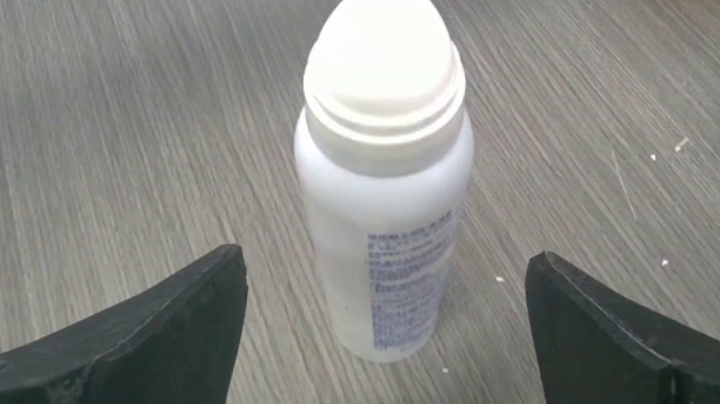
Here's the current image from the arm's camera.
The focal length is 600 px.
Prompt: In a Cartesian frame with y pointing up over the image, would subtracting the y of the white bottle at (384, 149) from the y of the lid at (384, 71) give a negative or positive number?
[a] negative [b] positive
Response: b

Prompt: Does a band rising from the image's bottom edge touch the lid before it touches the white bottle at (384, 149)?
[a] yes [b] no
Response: b

